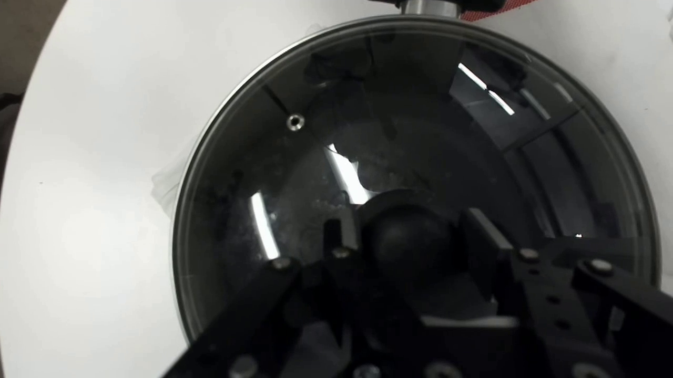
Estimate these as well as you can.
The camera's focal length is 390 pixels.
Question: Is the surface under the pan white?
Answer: Yes, it's white

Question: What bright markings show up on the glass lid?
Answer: White streaks of reflected light

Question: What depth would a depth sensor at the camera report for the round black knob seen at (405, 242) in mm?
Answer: 157 mm

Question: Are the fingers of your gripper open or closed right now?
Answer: Open, around the knob

